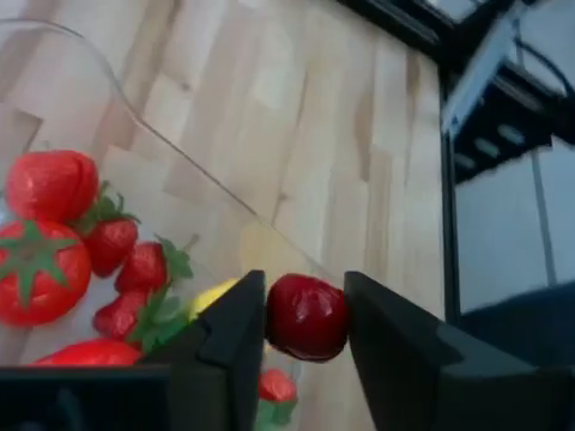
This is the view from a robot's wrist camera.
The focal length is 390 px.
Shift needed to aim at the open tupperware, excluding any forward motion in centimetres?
left 11.9 and up 3.5

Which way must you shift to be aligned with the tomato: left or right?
left

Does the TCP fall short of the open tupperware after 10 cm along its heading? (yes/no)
Yes

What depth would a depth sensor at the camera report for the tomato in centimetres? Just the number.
18.0

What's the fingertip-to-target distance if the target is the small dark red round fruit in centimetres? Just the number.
1.8

